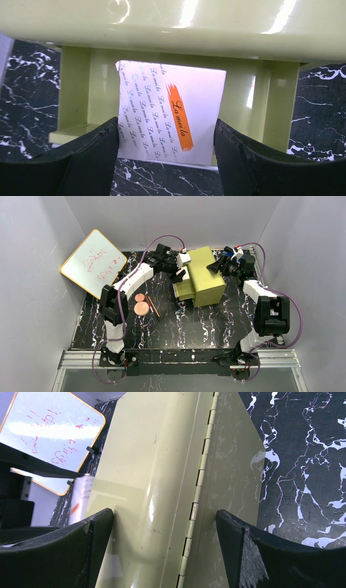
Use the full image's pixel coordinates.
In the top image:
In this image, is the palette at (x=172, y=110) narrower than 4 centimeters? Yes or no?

no

